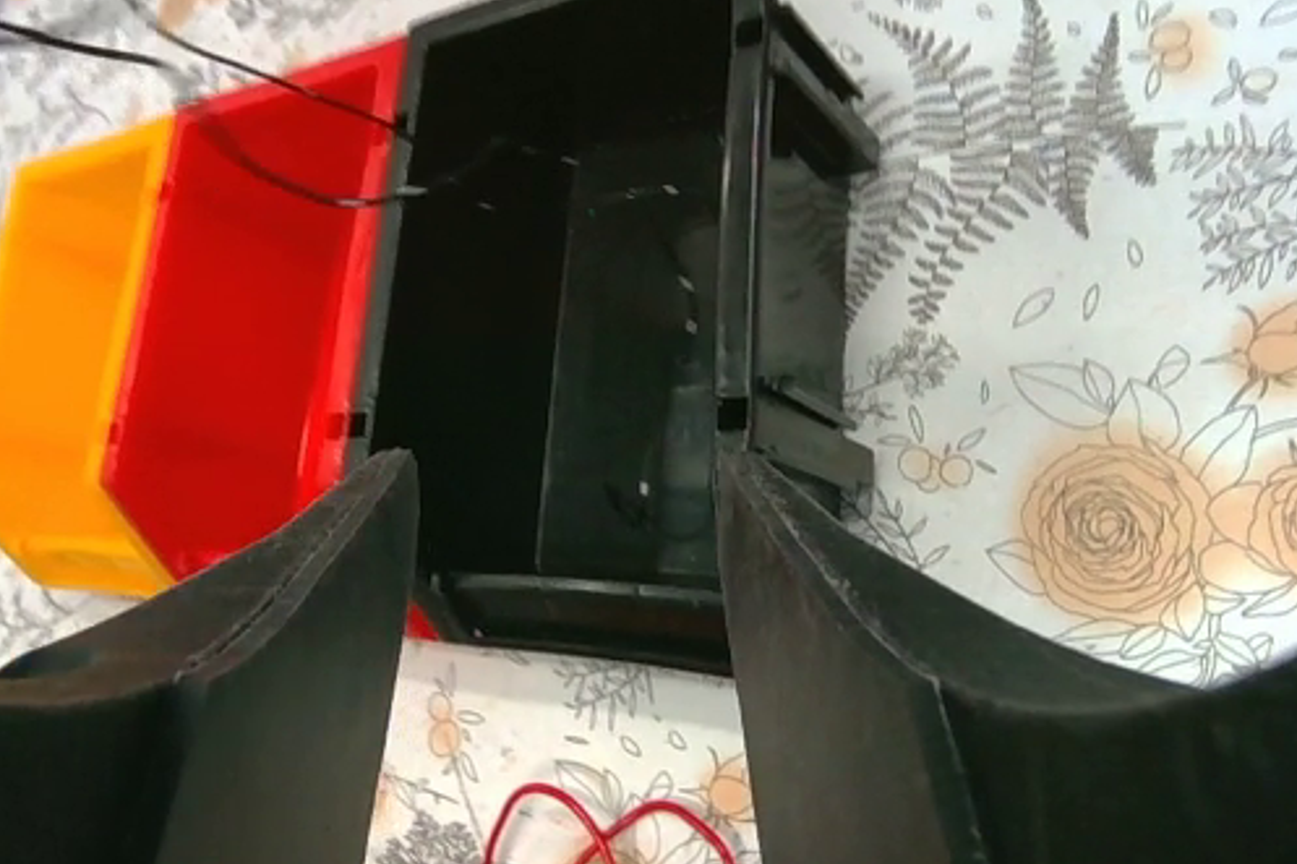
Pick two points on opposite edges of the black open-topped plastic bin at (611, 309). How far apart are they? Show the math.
True span ≈ 12.7 cm
Edges: (376, 283), (841, 291)
Apparent span = √((841 − 376)² + (291 − 283)²) = 465 px
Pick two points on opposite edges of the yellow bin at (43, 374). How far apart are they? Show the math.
True span ≈ 18.1 cm
Edges: (57, 152), (57, 586)
Apparent span = 586 − 152 = 434 px
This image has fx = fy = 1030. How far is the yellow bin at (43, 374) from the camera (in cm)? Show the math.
Distance from the camera = focal length × true span / apparent span = 1030 × 18.1 / 434 = 43.0 cm
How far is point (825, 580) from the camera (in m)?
0.09
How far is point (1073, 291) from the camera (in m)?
0.25
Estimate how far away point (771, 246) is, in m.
0.23
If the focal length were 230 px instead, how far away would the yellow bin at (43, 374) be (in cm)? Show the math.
Distance from the camera = focal length × true span / apparent span = 230 × 18.1 / 434 = 9.6 cm
